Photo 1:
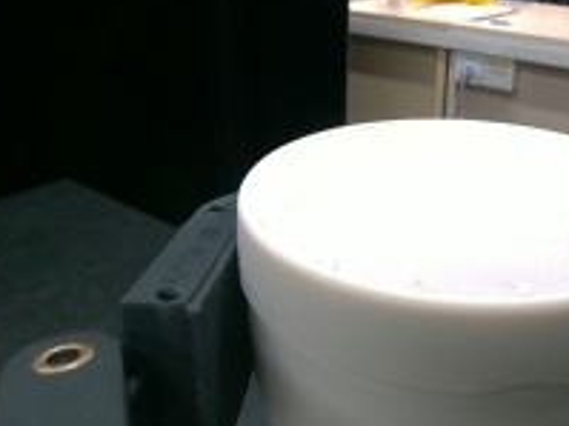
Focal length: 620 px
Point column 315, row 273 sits 6.3 centimetres from the camera.
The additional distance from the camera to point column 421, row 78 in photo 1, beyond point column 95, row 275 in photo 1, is 124.6 centimetres.
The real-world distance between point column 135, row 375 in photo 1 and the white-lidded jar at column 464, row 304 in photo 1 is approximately 3.9 centimetres.
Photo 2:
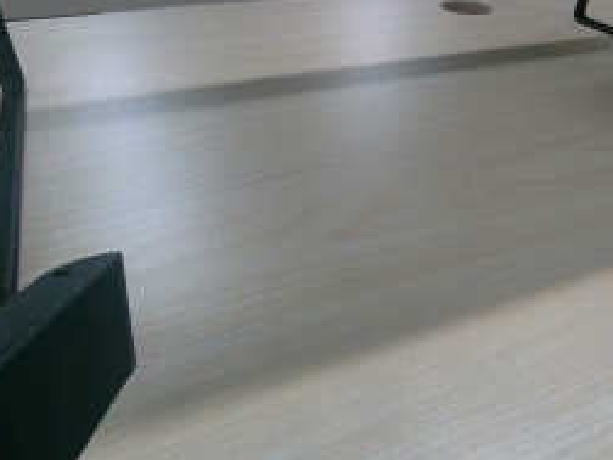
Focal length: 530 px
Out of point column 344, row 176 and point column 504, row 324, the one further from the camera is point column 344, row 176.
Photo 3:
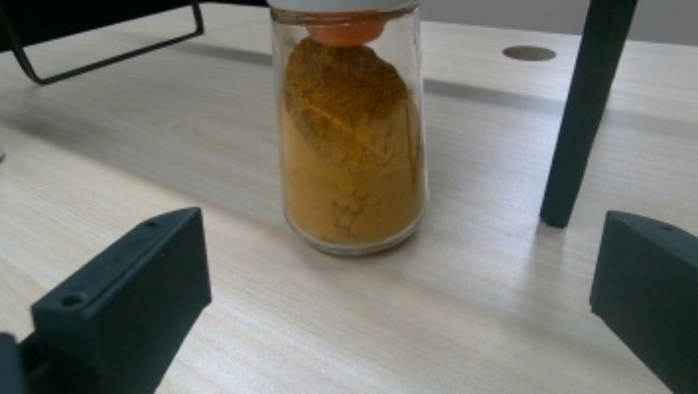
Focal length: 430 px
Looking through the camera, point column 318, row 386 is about 13.6 centimetres away.
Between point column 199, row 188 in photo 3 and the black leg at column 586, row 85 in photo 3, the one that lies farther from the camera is point column 199, row 188 in photo 3.
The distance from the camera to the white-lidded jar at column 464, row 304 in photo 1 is 5.7 centimetres.
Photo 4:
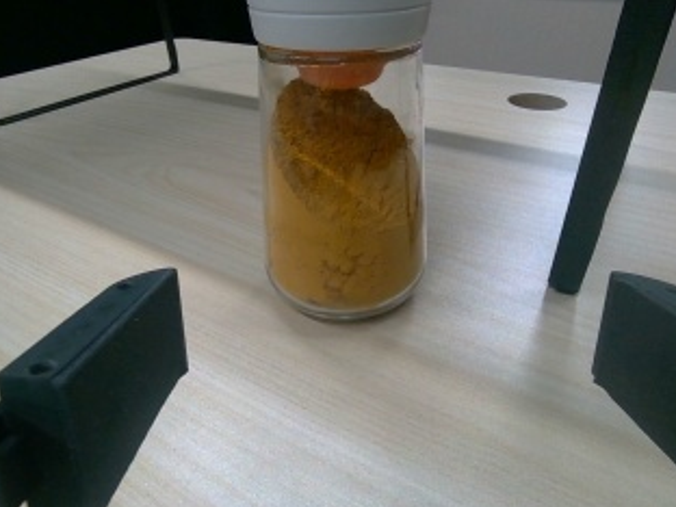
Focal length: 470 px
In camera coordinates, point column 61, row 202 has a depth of 26.9 centimetres.
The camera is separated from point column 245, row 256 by 21.9 centimetres.
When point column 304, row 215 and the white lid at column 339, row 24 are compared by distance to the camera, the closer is the white lid at column 339, row 24.
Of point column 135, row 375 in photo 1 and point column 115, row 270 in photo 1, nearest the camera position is point column 135, row 375 in photo 1.
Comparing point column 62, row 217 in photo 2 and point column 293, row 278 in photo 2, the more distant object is point column 62, row 217 in photo 2.
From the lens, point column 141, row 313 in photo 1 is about 7.4 centimetres away.
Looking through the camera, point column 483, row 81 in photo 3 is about 32.6 centimetres away.
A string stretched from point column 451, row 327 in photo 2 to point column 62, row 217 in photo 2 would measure 21.2 centimetres.
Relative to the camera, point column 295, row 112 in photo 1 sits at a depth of 141.5 centimetres.
